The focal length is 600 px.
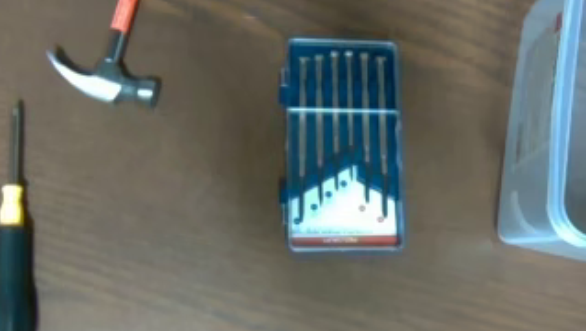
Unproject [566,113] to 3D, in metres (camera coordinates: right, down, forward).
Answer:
(0.132, -0.025, 0.282)

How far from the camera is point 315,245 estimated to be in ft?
1.164

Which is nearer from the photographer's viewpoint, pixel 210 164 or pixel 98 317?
pixel 98 317

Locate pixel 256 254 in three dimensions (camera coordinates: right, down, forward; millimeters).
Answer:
(-22, 53, 355)

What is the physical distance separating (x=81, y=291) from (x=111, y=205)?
2.05 inches

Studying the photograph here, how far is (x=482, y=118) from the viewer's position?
38.6 centimetres

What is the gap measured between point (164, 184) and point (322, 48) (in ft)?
0.416

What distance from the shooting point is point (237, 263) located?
1.157 ft

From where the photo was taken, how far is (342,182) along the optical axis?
14.28 inches

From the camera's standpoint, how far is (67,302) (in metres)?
0.341

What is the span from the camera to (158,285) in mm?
347

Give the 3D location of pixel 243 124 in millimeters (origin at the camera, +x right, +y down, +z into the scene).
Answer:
(-30, -25, 373)

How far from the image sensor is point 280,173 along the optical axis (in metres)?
0.368

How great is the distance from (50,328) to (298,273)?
143 millimetres

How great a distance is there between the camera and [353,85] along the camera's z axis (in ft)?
1.217

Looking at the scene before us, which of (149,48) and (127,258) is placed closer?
(127,258)

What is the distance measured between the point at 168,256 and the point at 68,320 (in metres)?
0.065

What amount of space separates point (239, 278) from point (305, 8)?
0.178 m

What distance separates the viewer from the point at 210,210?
1.178 ft

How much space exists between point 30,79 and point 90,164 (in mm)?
63
